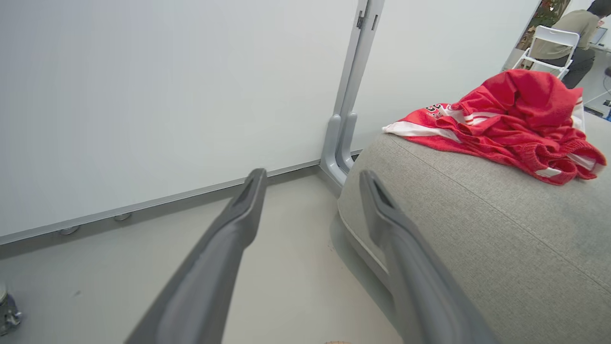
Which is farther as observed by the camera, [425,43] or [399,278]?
[425,43]

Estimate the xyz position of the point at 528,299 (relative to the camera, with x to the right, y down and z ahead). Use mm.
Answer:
(273, 145, 268)

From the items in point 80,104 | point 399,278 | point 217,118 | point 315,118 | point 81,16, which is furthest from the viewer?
point 315,118

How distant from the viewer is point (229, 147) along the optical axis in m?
0.575

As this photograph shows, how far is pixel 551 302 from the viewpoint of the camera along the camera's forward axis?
0.252m

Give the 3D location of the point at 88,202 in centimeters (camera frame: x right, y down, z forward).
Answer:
(-46.3, 4.5, 47.0)

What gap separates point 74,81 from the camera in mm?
348

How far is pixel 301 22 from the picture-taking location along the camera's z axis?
483 millimetres

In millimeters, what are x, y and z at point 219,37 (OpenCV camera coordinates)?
(-162, -269, 422)

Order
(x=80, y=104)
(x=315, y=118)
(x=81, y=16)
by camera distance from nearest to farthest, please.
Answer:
(x=81, y=16) < (x=80, y=104) < (x=315, y=118)

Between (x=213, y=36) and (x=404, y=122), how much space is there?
38.6cm

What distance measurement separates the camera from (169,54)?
15.66 inches

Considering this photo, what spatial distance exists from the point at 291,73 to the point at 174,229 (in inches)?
18.89

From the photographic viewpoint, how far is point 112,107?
39.9 cm

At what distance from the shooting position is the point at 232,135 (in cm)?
56.2

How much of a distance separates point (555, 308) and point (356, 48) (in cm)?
62.6

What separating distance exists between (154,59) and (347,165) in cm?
57.6

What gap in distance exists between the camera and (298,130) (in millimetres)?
662

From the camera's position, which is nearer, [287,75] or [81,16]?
[81,16]

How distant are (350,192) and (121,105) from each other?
0.465 m

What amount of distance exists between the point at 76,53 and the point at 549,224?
708 millimetres

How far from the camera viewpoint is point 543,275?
26.0 centimetres
